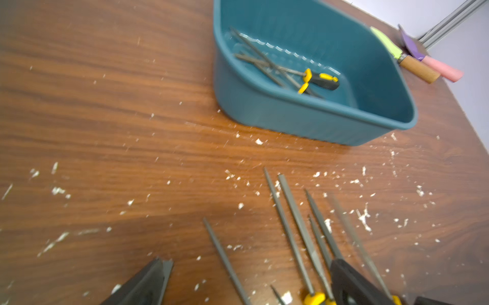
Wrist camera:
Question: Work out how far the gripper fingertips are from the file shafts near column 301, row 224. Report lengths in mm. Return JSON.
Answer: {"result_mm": 96}

